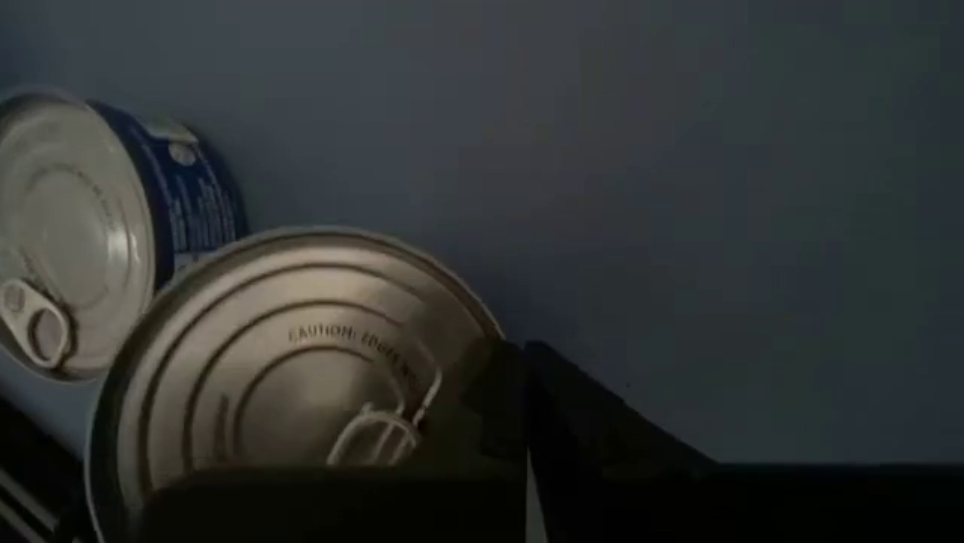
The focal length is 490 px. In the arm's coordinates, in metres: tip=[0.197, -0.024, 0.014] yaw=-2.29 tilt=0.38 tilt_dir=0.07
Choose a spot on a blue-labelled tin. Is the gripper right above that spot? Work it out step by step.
Blue-labelled tin: pixel (91, 227)
Going straight down, the gripper lands at: (548, 337)
Offset right in the image ≈ -0.125 m
Offset up in the image ≈ 0.032 m
Image right, in the arm's axes = (cos(yaw), sin(yaw)) = (cos(-2.29), sin(-2.29)) = (-0.659, -0.752)
Image up, in the arm's axes = (-sin(yaw), cos(yaw)) = (0.752, -0.659)
Move = offset right * image right + offset up * image up = -0.125 * (-0.659, -0.752) + 0.032 * (0.752, -0.659) = (0.106, 0.073) m
Goal = tip + move = (0.197, -0.024) + (0.106, 0.073) = (0.303, 0.049) m
Distance to move = sqrt(0.106^2 + 0.073^2) = 0.129 m
Lined up (within 0.02 m)? 0.129 >= 0.02, so no
